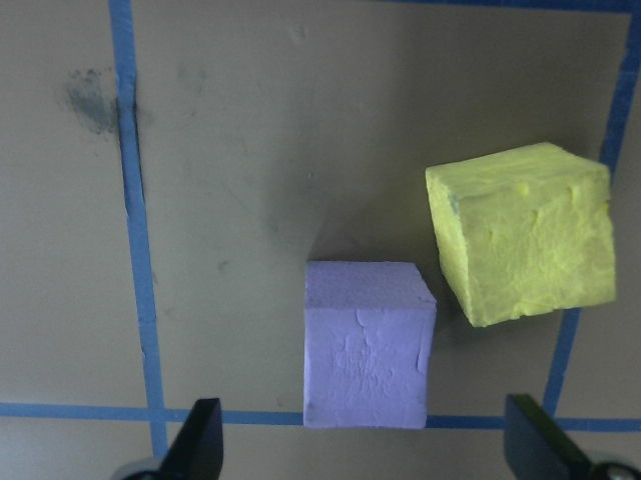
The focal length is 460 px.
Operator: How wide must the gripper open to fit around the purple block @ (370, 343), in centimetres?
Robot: Around 5.5 centimetres across.
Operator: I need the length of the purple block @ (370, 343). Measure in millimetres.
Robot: close to 80 millimetres
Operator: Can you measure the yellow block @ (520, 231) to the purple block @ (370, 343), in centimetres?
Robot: It comes to 7.8 centimetres.
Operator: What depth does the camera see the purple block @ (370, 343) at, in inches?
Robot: It's 7.9 inches away.
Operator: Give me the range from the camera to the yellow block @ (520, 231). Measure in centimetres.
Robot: The yellow block @ (520, 231) sits about 18.5 centimetres away.
